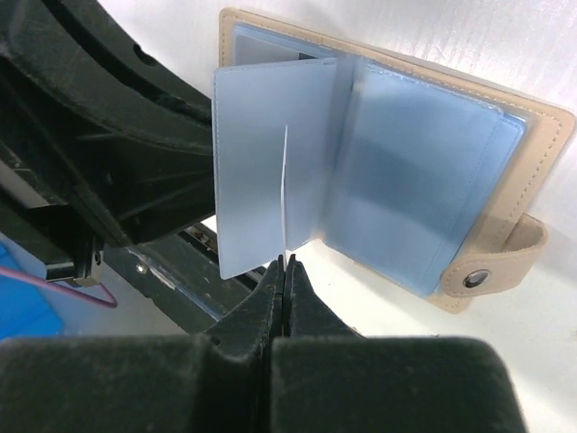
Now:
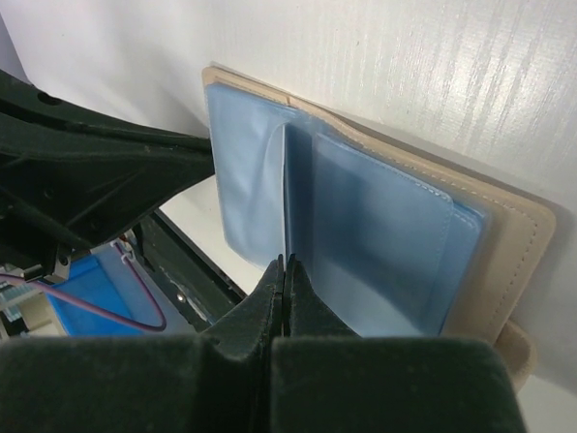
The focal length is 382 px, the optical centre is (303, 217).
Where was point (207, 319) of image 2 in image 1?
[176, 286]
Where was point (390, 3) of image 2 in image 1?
out of view
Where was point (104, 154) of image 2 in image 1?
moved
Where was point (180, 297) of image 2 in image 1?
[140, 268]
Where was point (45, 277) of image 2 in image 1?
moved
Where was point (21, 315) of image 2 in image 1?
out of view
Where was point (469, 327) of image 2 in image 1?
[493, 222]
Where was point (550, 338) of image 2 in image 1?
[559, 218]
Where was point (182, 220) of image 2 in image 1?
hidden
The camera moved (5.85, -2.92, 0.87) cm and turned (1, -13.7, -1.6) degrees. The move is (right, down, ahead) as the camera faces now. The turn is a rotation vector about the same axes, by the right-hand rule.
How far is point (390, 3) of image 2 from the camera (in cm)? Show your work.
Match in image 1: out of view, so can't triangulate
Depth: about 10.3 cm
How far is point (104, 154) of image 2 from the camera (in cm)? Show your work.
Match in image 1: it moved, so can't triangulate
Depth: about 17.2 cm
